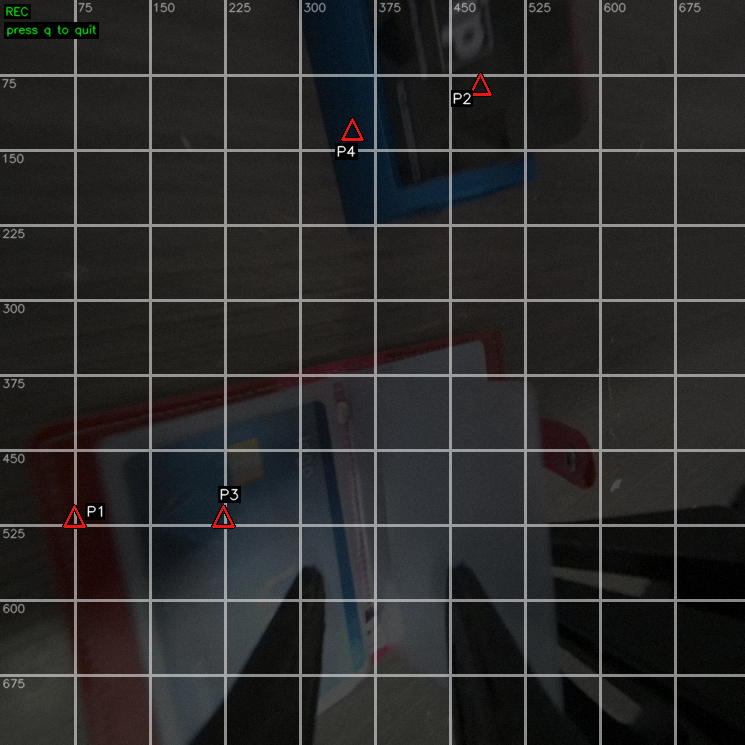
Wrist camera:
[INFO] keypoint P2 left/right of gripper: right
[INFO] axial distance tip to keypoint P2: 7cm
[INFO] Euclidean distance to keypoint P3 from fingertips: 5cm
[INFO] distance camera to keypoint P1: 10cm
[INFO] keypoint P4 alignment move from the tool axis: left by 1cm, up by 9cm
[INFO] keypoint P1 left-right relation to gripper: left
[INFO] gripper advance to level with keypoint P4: 8cm
